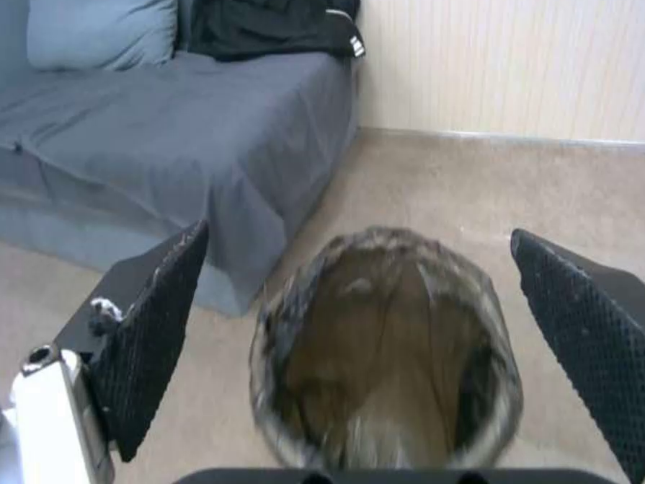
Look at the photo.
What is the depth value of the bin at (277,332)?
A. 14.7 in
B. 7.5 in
A. 14.7 in
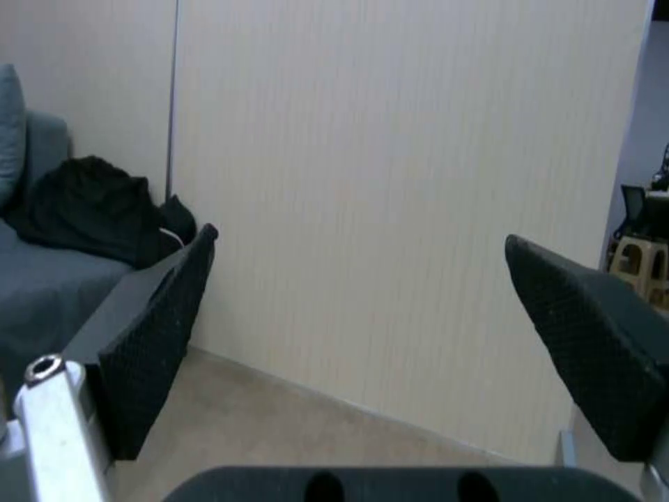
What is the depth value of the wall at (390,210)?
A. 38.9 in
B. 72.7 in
A. 38.9 in
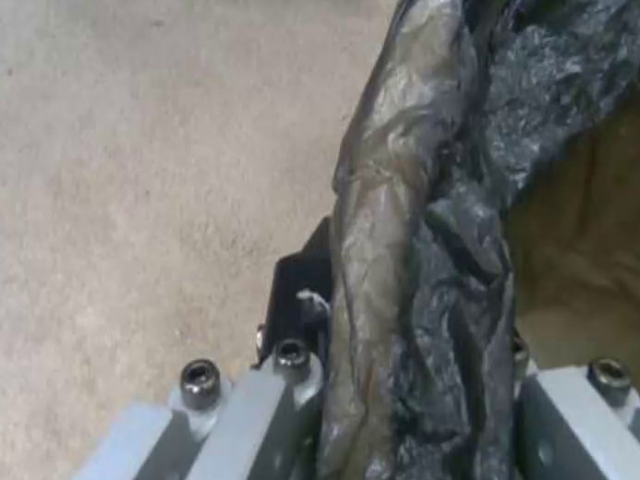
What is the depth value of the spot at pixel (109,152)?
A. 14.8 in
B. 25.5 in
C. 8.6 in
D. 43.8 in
A. 14.8 in
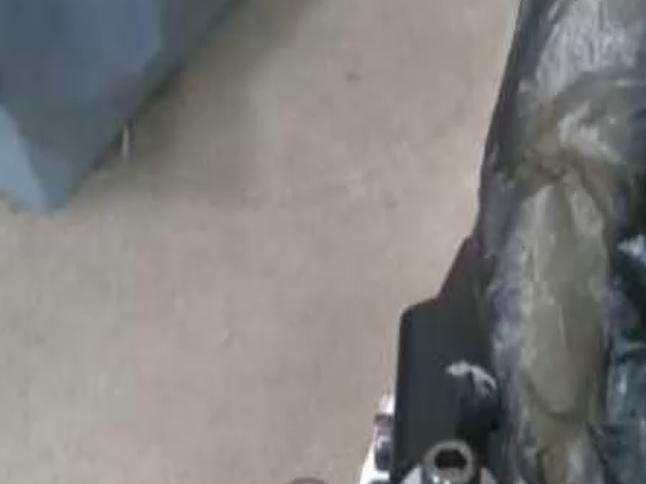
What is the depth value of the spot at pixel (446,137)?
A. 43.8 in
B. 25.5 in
B. 25.5 in
